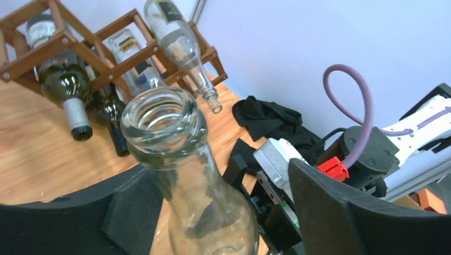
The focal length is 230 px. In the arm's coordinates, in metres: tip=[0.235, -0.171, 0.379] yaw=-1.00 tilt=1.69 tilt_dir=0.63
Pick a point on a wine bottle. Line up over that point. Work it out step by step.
Wine bottle: at (143, 78)
Where the gripper would land: below the picture
Error right in the picture ≈ -0.118 m
Error up in the picture ≈ 0.321 m
Picture right, in the arm's axes = (cos(yaw), sin(yaw)) = (cos(-1.00), sin(-1.00)) = (0.540, -0.841)
Picture up, in the arm's axes = (-sin(yaw), cos(yaw)) = (0.841, 0.540)
Move = error right × picture right + error up × picture up = -0.118 × (0.540, -0.841) + 0.321 × (0.841, 0.540) = (0.206, 0.273) m
Target = tip + move = (0.235, -0.171) + (0.206, 0.273) = (0.441, 0.102) m
Distance to move = √(0.206² + 0.273²) = 0.342 m
Lined up before the move (within 0.02 m)? 0.342 ≥ 0.02, so no
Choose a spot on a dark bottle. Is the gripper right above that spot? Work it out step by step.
Dark bottle: at (107, 106)
Where the gripper would land: below the picture
Error right in the picture ≈ -0.170 m
Error up in the picture ≈ 0.278 m
Picture right, in the arm's axes = (cos(yaw), sin(yaw)) = (cos(-1.00), sin(-1.00)) = (0.540, -0.841)
Picture up, in the arm's axes = (-sin(yaw), cos(yaw)) = (0.841, 0.540)
Move = error right × picture right + error up × picture up = -0.170 × (0.540, -0.841) + 0.278 × (0.841, 0.540) = (0.142, 0.293) m
Target = tip + move = (0.235, -0.171) + (0.142, 0.293) = (0.377, 0.122) m
Distance to move = √(0.142² + 0.293²) = 0.326 m
Lined up (within 0.02 m)? 0.326 ≥ 0.02, so no
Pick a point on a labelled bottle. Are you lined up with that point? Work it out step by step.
Labelled bottle: at (169, 27)
Where the gripper would land: below the picture
Error right in the picture ≈ -0.104 m
Error up in the picture ≈ 0.415 m
Picture right, in the arm's axes = (cos(yaw), sin(yaw)) = (cos(-1.00), sin(-1.00)) = (0.540, -0.841)
Picture up, in the arm's axes = (-sin(yaw), cos(yaw)) = (0.841, 0.540)
Move = error right × picture right + error up × picture up = -0.104 × (0.540, -0.841) + 0.415 × (0.841, 0.540) = (0.293, 0.312) m
Target = tip + move = (0.235, -0.171) + (0.293, 0.312) = (0.528, 0.141) m
Distance to move = √(0.293² + 0.312²) = 0.428 m
Lined up (within 0.02 m)? 0.428 ≥ 0.02, so no
